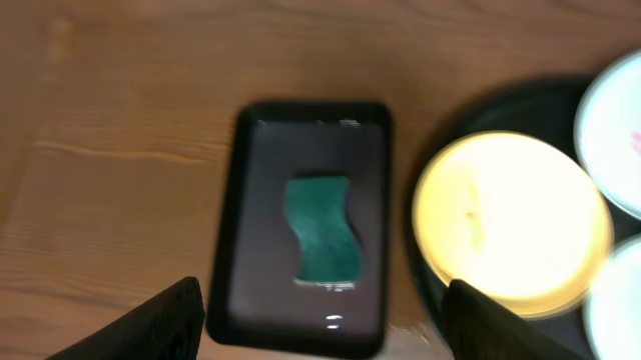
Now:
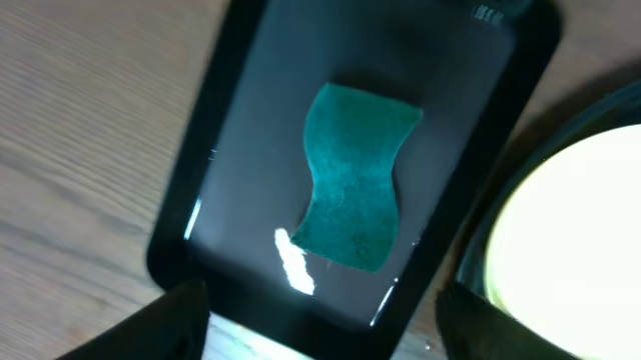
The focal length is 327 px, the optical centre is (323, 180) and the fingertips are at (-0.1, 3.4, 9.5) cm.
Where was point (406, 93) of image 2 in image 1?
[334, 172]
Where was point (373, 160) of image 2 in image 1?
[329, 212]
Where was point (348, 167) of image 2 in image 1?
[315, 221]
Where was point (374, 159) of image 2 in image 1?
[329, 212]
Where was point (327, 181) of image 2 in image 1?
[307, 233]
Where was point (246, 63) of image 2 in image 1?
[244, 186]
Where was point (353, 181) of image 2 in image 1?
[321, 228]
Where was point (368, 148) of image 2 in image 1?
[323, 206]
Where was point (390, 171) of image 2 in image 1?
[342, 216]
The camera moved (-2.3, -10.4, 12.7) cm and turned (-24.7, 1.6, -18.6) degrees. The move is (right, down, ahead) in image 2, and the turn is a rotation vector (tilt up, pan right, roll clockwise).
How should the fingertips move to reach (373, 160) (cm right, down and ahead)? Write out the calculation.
Same point in image 1: (329, 212)
Lens distortion: small
With the camera's turn undone = (329, 212) rotated by (24.7, -1.6, 18.6) degrees = (333, 68)
Parallax in y = 68 − 160 = -92 px
Pixels from centre = 68 − 180 = -112 px
Depth = (focal length × move down − pixels from centre × move ahead) / parallax = (327 × (-10.4) − (-112) × 12.7) / (-92) = (-3400.8 − (-1422.4)) / (-92) = -1978.4 / (-92) = 21.5 cm
Right of the camera = (x − centre x) × depth / focal length = (373 − 323) × 21.5 / 327 = 3.3 cm
Down from the camera = (y − centre y) × depth / focal length = (160 − 180) × 21.5 / 327 = -1.3 cm
Offset = (right, down, depth) − fingertips = (3.3, -1.3, 21.5) − (-0.1, 3.4, 9.5) = (3.4, -4.7, 12.0) cm
Would the fingertips close on that exact spot? no
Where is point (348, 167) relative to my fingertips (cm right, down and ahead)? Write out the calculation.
Same point in image 1: (315, 221)
Lens distortion: small
With the camera's turn undone = (315, 221) rotated by (24.7, -1.6, 18.6) degrees = (316, 73)
Parallax in y = 73 − 167 = -94 px
Pixels from centre = 73 − 180 = -107 px
Depth = (focal length × move down − pixels from centre × move ahead) / parallax = (327 × (-10.4) − (-107) × 12.7) / (-94) = (-3400.8 − (-1358.9)) / (-94) = -2041.9 / (-94) = 21.7 cm
Right of the camera = (x − centre x) × depth / focal length = (348 − 323) × 21.7 / 327 = 1.7 cm
Down from the camera = (y − centre y) × depth / focal length = (167 − 180) × 21.7 / 327 = -0.9 cm
Offset = (right, down, depth) − fingertips = (1.7, -0.9, 21.7) − (-0.1, 3.4, 9.5) = (1.8, -4.3, 12.2) cm
Would the fingertips close on that exact spot? no
